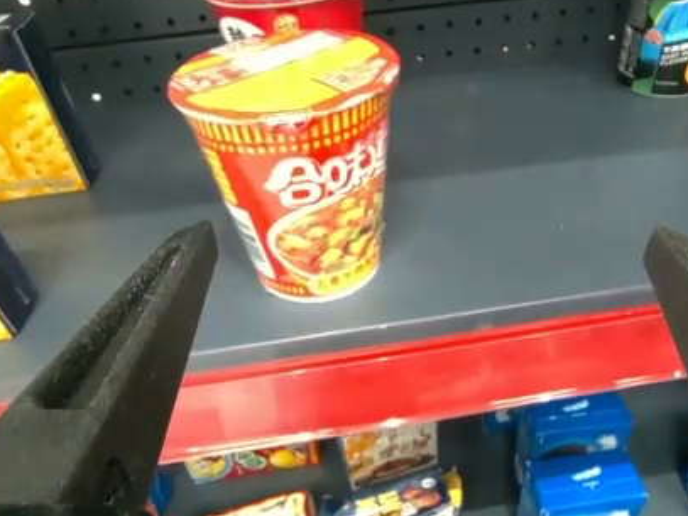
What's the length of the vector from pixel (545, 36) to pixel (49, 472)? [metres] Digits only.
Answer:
0.509
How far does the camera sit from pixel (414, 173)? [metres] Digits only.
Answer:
0.368
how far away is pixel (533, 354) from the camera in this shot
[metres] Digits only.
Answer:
0.269
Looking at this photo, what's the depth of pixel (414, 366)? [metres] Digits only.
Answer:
0.269
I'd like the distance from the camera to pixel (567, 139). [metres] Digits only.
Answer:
0.387
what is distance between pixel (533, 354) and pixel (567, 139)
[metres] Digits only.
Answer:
0.189
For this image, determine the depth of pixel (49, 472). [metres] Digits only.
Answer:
0.069
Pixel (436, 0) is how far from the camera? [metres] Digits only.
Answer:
0.459
